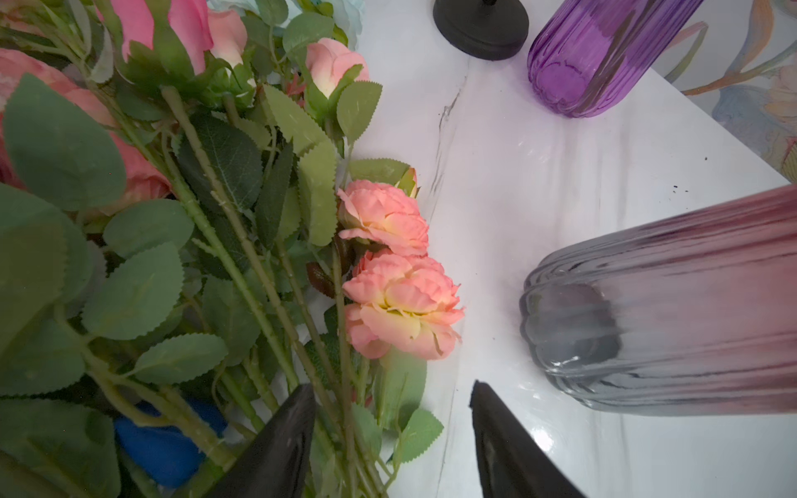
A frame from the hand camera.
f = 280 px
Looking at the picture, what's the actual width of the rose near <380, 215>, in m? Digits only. 0.033
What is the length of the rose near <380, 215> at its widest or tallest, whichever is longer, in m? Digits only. 0.050
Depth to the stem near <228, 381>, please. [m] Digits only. 0.146
